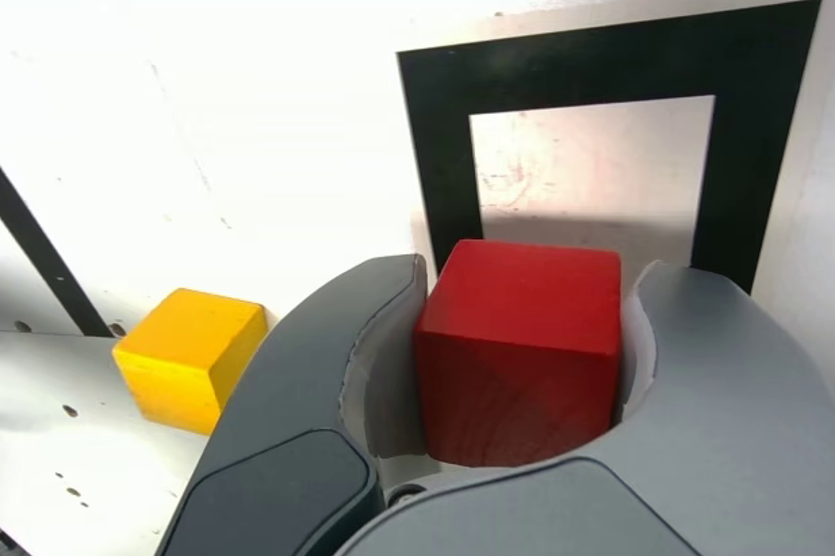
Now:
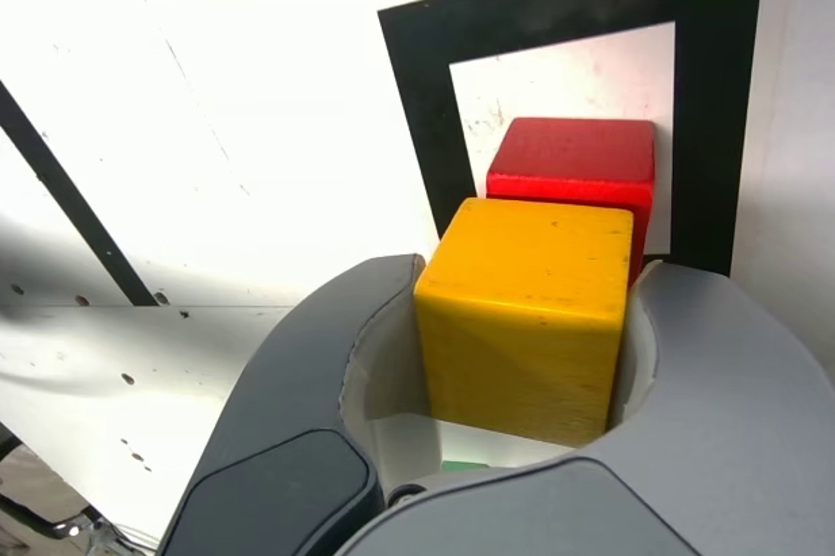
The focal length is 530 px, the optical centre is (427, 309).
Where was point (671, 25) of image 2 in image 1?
[710, 98]
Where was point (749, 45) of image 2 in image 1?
[785, 124]
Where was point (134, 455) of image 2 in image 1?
[70, 489]
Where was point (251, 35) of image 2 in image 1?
[249, 64]
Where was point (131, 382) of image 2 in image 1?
[74, 414]
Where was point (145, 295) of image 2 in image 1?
[99, 325]
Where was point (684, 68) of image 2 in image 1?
[717, 141]
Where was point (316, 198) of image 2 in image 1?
[306, 239]
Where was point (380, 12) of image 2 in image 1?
[400, 54]
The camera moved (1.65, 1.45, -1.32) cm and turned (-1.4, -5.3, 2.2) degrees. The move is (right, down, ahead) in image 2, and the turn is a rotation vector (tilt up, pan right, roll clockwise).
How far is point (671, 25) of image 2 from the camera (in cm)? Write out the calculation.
Match in image 1: (710, 98)
Lens distortion: small
Corrected for the turn = (710, 98) rotated by (1.4, 5.3, -2.2) degrees = (771, 58)
Parallax in x = 771 - 671 = 100 px
Pixels from centre = 771 - 427 = 344 px
Depth = (focal length · move right - pixels from centre · move ahead) / parallax = (530 · 1.65 - 344 · (-1.32)) / 100 = (874.5 - (-454.08)) / 100 = 1328.58 / 100 = 13.3 cm
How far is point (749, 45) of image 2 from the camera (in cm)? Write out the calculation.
Match in image 1: (785, 124)
Lens distortion: small
Corrected for the turn = (785, 124) rotated by (1.4, 5.3, -2.2) degrees = (857, 80)
Parallax in x = 857 - 749 = 108 px
Pixels from centre = 857 - 427 = 430 px
Depth = (focal length · move right - pixels from centre · move ahead) / parallax = (530 · 1.65 - 430 · (-1.32)) / 108 = (874.5 - (-567.6)) / 108 = 1442.1 / 108 = 13.4 cm
